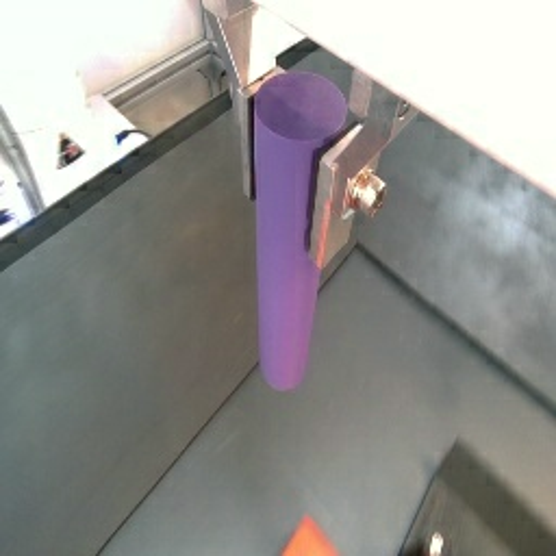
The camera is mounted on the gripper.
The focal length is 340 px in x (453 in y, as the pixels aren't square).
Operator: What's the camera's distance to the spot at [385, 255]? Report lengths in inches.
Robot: It's roughly 19.0 in from the lens.
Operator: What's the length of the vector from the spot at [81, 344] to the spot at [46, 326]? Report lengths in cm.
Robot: Somewhere around 3.0 cm.
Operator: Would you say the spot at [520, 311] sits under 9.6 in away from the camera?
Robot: no
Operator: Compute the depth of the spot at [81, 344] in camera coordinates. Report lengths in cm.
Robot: Close to 30.9 cm.
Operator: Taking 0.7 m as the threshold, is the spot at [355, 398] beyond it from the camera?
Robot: no
